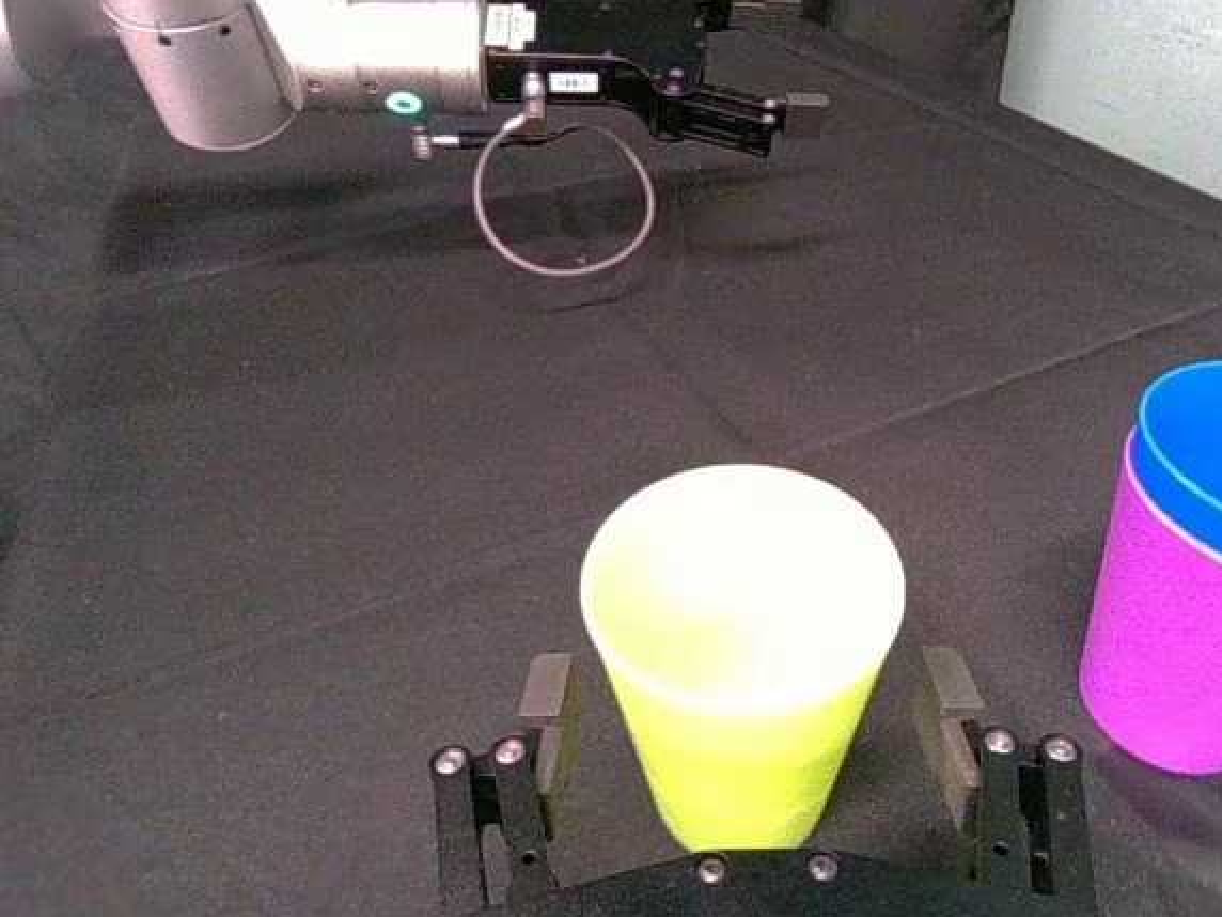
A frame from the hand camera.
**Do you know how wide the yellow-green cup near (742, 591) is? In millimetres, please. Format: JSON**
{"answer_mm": 57}

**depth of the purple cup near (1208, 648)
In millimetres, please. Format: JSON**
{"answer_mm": 180}

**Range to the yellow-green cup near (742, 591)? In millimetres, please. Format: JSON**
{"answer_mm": 199}

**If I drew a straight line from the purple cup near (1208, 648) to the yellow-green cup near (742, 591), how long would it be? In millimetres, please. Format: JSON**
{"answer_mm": 102}

